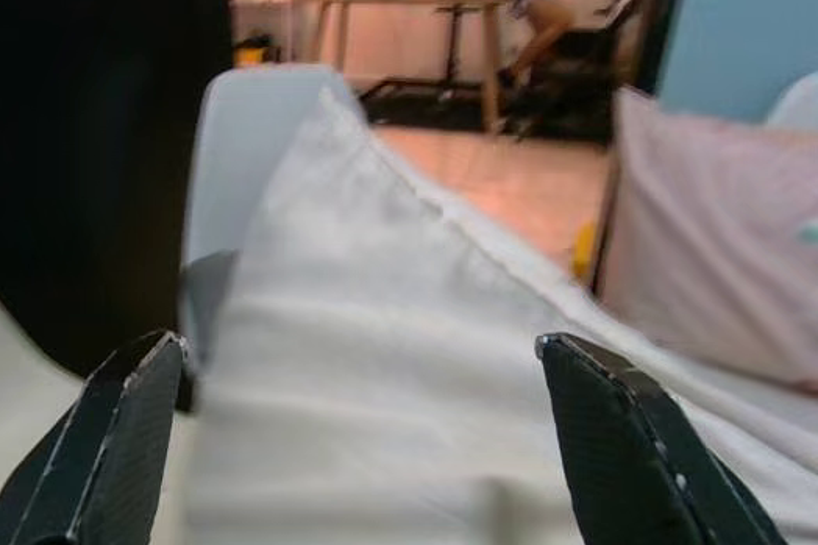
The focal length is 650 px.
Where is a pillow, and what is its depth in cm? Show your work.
Location: (712, 258)
Edges: (709, 360), (725, 123)
Apparent span = sqrt((725 - 709)^2 + (360 - 123)^2) = 238 px
Physical span: about 30.6 cm
Distance from the camera = focal length * physical span / apparent span = 650 * 30.6 / 238 = 83.6 cm
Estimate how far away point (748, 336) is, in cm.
81.2
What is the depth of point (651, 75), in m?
0.959
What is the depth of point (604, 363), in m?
0.094
